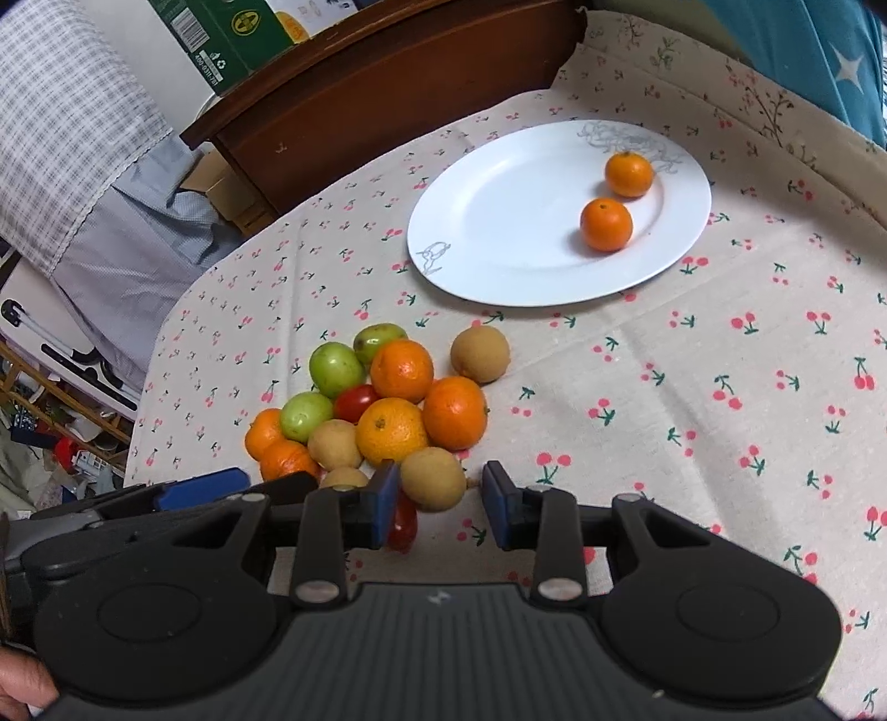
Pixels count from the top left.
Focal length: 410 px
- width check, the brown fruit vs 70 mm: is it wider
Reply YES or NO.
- NO
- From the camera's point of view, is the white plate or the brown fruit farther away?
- The white plate
